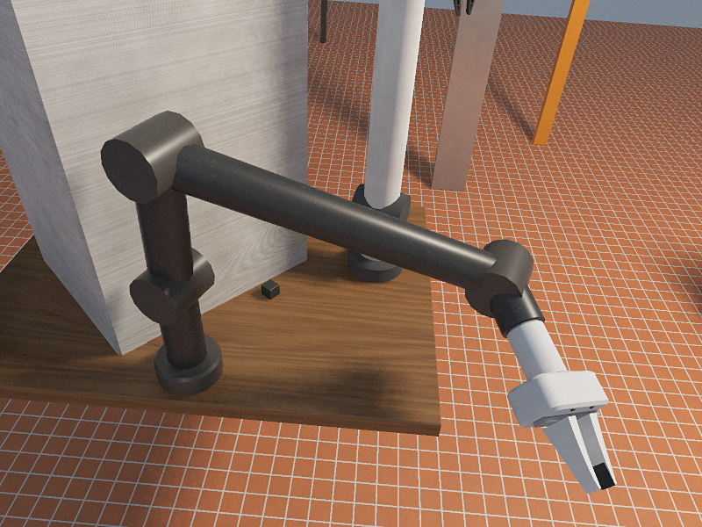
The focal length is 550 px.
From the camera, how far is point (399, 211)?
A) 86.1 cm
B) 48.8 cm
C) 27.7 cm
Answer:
A
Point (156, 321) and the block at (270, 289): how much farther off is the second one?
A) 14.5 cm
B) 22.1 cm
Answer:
B
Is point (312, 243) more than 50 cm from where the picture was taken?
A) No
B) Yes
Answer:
B
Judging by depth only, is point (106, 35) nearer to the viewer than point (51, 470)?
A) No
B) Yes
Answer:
B
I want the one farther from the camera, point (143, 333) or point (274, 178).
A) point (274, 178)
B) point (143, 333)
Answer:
B
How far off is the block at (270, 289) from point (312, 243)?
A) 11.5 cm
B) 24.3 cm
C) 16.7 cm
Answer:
C
